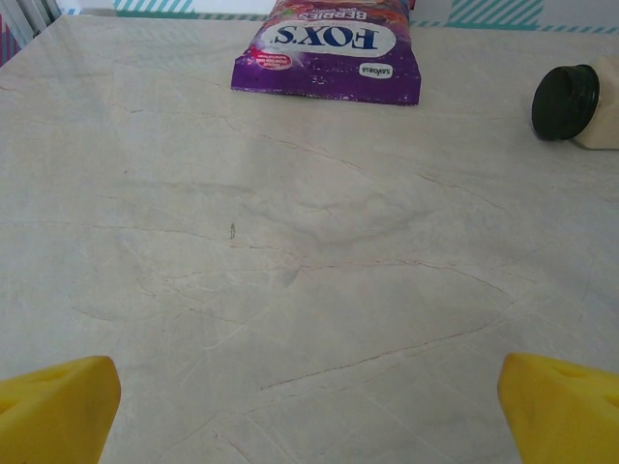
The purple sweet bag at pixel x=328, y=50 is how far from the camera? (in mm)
276

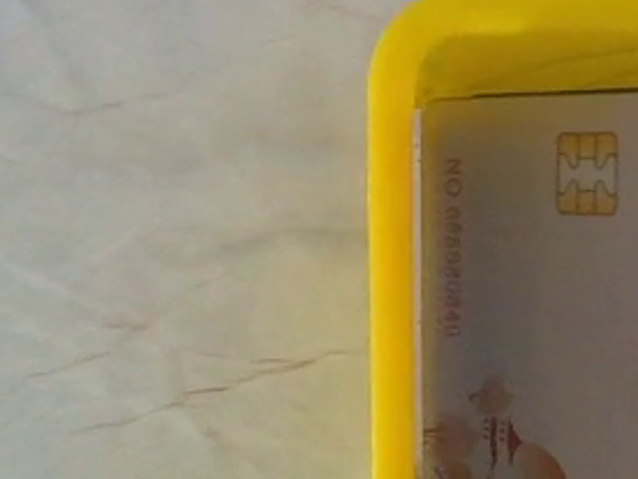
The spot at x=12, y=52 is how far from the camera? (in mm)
140

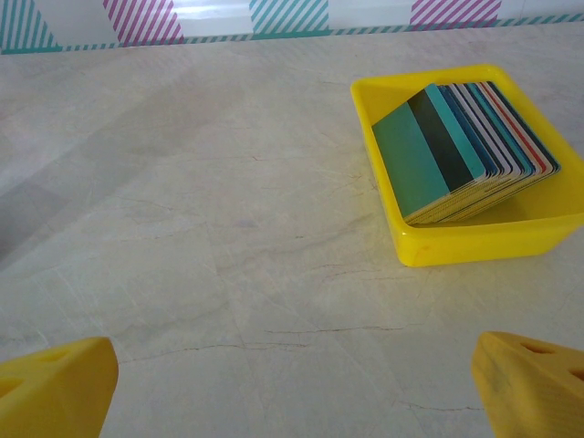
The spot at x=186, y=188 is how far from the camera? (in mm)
245

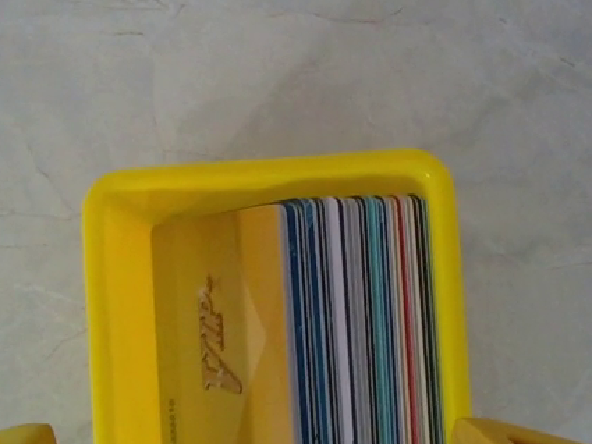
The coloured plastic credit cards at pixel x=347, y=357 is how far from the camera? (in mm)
138

